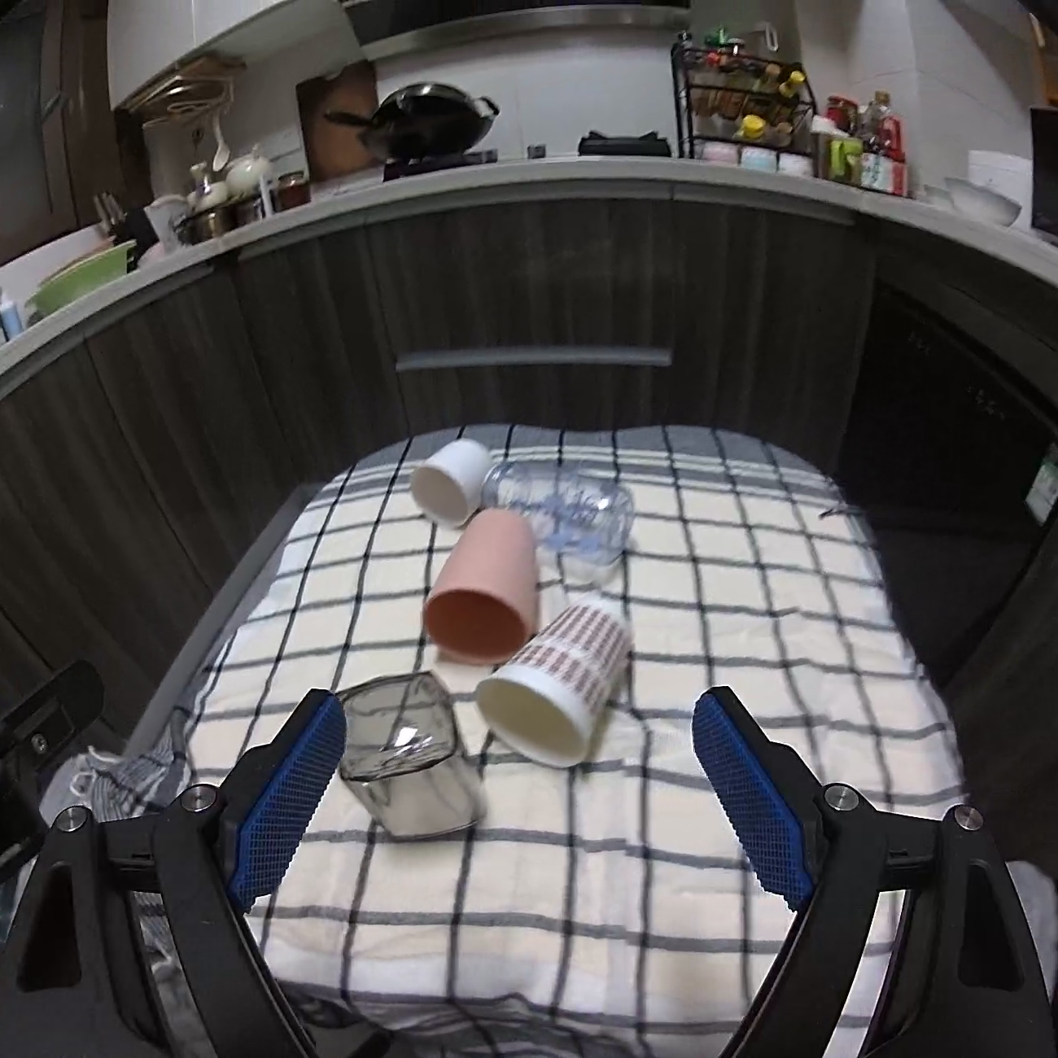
**Question:** Length of the straight line joining the checked cloth at x=674, y=854 and the plain white cup at x=447, y=481? Tell me briefly.
**Answer:** Roughly 0.352 metres in a straight line.

**Question:** Is the breadth of the pink cup at x=482, y=589 smaller than 0.2 metres?
**Answer:** Yes

**Question:** Longest visible extent of the pink cup at x=482, y=589? Tell me briefly.
**Answer:** Looks like 0.117 metres.

**Question:** Along whichever side is longest, how long is the dotted white cup at x=559, y=679? Tell me briefly.
**Answer:** 0.105 metres end to end.

**Question:** Find the true width of the dotted white cup at x=559, y=679. Answer in a sentence.
**Answer:** It's about 0.061 metres across.

**Question:** Which one is more in the foreground, the pink cup at x=482, y=589 or the plain white cup at x=447, y=481? Answer in a sentence.
**Answer:** I'd say the pink cup.

**Question:** Checking: how far is the dotted white cup at x=559, y=679 from my camera right now? Answer in a sentence.
**Answer:** It's about 0.266 metres away.

